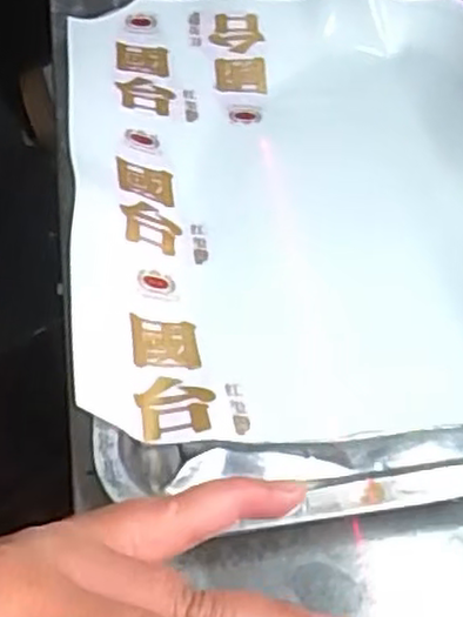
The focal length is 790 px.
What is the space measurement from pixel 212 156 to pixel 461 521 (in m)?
0.23

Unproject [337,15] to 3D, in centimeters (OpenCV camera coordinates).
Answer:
(6.9, -19.1, 49.7)

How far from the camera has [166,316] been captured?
0.36 meters

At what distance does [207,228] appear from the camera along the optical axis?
402 millimetres

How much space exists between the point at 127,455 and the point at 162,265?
0.10 metres

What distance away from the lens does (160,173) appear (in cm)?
41.9

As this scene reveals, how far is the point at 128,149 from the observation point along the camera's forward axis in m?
0.42

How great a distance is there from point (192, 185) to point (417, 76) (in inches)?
6.47

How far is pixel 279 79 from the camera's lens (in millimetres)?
477

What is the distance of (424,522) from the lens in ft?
1.02

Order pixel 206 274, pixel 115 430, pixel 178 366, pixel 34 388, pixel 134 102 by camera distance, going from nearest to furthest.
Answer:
pixel 115 430
pixel 178 366
pixel 206 274
pixel 134 102
pixel 34 388

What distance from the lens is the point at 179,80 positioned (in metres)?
0.46

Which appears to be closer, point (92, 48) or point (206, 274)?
point (206, 274)

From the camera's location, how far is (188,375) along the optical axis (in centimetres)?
34.2

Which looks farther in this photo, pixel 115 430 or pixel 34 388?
pixel 34 388

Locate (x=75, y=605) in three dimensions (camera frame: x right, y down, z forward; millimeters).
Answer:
(-37, 72, 204)

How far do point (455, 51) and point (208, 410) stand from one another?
0.29 metres

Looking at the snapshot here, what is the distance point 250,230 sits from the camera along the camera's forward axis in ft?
1.32

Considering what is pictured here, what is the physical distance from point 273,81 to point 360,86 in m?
0.05

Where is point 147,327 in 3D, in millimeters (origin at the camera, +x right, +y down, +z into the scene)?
(-36, 8, 352)

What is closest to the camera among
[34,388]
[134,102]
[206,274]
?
[206,274]

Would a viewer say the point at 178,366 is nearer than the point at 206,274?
Yes
